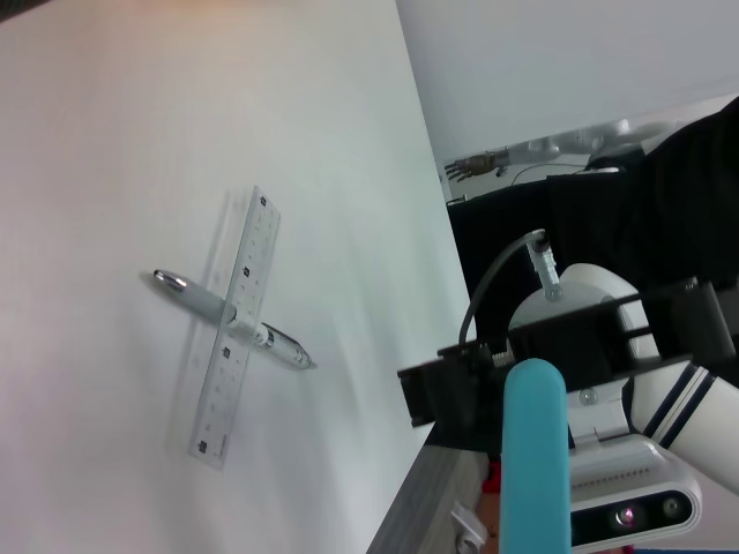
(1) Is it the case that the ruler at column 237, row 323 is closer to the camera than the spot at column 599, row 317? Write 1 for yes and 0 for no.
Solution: 0
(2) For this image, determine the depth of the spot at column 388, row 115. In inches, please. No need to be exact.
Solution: 25 in
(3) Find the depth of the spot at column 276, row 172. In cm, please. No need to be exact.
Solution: 45 cm
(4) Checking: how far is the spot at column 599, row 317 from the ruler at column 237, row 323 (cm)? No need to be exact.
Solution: 19 cm
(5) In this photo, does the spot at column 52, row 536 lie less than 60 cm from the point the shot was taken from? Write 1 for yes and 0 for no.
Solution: 1
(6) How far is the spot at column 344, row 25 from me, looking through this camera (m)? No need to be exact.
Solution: 0.58 m
